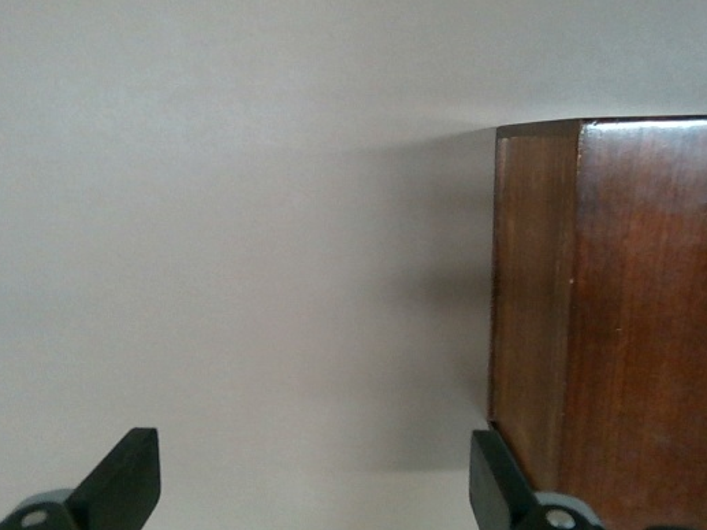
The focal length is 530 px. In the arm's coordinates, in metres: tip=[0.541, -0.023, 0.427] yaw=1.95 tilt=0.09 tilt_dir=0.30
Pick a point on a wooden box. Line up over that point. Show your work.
Wooden box: at (636, 382)
Going straight down, the gripper lands at: (340, 245)
Error right in the picture: about 0.226 m
Error up in the picture: about -0.077 m
Picture right, in the arm's axes = (cos(yaw), sin(yaw)) = (cos(1.95), sin(1.95)) = (-0.370, 0.929)
Picture up, in the arm's axes = (-sin(yaw), cos(yaw)) = (-0.929, -0.370)
Move = error right * picture right + error up * picture up = 0.226 * (-0.370, 0.929) + (-0.077) * (-0.929, -0.370) = (-0.012, 0.238) m
New position = tip + move = (0.541, -0.023) + (-0.012, 0.238) = (0.529, 0.215) m
Distance to move = sqrt((-0.012)^2 + 0.238^2) = 0.238 m
Already lined up (within 0.02 m)? 0.238 >= 0.02, so no
